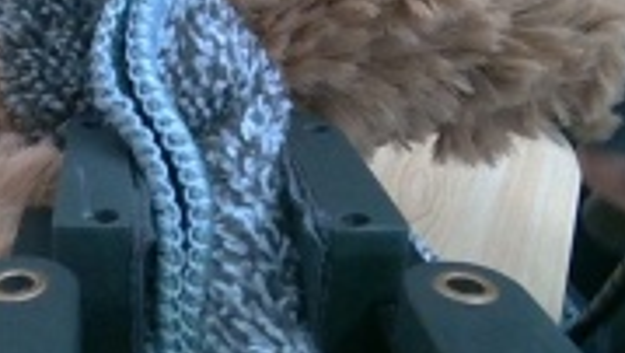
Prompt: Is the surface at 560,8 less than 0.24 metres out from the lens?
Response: Yes.

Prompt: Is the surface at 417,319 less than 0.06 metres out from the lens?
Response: No.

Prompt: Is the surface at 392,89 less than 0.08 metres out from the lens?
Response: No.

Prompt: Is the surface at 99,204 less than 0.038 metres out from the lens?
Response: No.

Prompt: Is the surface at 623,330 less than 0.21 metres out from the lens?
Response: No.

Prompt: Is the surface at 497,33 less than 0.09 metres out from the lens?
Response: No.

